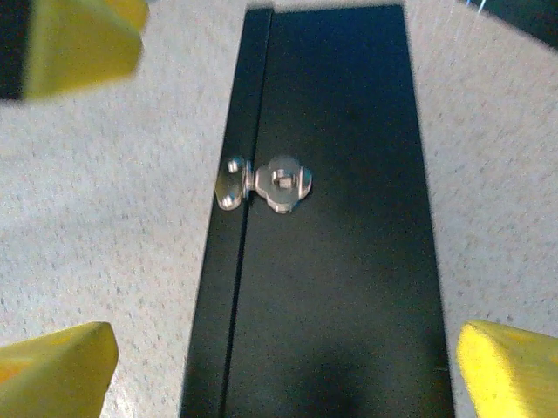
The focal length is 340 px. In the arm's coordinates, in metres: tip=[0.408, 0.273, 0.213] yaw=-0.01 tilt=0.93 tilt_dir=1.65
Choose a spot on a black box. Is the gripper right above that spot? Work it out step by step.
Black box: at (318, 321)
Spot straight below the gripper: (293, 347)
Error right in the image: about 0.009 m
Error up in the image: about 0.008 m
Image right, in the arm's axes = (cos(yaw), sin(yaw)) = (cos(-0.01), sin(-0.01)) = (1.000, -0.010)
Image up, in the arm's axes = (-sin(yaw), cos(yaw)) = (0.010, 1.000)
Move = error right * image right + error up * image up = 0.009 * (1.000, -0.010) + 0.008 * (0.010, 1.000) = (0.009, 0.008) m
Goal = tip + move = (0.408, 0.273) + (0.009, 0.008) = (0.417, 0.281) m
Length of the move = sqrt(0.009^2 + 0.008^2) = 0.012 m
Lined up (within 0.02 m)? 0.012 < 0.02, so yes
